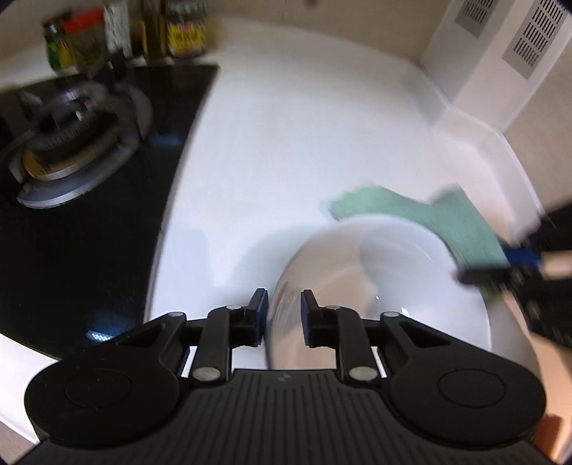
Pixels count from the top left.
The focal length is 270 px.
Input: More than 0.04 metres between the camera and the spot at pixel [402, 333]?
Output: Yes.
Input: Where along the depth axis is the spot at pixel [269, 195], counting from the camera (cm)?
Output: Around 24.0 centimetres.
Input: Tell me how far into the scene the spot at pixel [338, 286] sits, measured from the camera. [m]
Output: Around 0.186 metres.
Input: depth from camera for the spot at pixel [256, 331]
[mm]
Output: Around 101 millimetres.
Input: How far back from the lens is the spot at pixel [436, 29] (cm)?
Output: Around 32.0 centimetres.
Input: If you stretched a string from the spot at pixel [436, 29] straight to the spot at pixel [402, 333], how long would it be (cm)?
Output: Around 52.8 centimetres.
